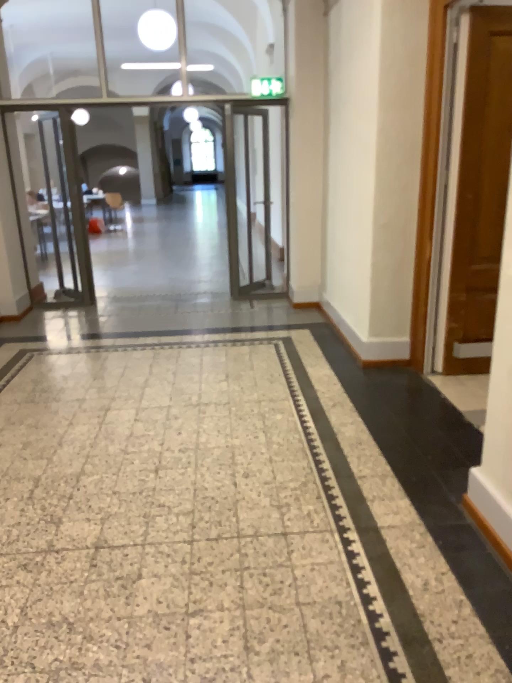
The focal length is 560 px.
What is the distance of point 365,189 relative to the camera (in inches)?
160

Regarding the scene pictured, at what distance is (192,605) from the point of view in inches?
80.2

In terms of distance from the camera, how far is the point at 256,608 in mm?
2020

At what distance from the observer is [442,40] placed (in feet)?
11.6

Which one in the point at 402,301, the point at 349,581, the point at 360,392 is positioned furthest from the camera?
the point at 402,301

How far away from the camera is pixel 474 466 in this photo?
270 cm

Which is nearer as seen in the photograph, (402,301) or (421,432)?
(421,432)

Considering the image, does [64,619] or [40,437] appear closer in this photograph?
[64,619]

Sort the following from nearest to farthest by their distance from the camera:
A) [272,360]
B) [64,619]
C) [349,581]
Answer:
[64,619] → [349,581] → [272,360]

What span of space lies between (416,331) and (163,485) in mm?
2234

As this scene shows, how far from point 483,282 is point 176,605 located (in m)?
2.99

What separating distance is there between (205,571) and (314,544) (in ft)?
1.54

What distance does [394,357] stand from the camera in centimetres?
426

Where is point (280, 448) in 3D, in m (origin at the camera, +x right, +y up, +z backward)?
(0.14, -0.64, -3.13)

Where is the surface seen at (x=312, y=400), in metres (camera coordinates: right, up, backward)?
(0.38, -0.44, -3.74)

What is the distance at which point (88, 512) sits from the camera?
2.60 m

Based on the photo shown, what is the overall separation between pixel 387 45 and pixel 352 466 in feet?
8.93

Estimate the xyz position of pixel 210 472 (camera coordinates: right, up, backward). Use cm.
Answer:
(-23, -72, -291)

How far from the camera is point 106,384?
4.11 m

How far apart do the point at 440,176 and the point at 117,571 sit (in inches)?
121

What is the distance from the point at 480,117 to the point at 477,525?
255 cm

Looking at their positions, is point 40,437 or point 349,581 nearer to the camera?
point 349,581

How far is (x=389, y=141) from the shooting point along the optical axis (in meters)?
3.85
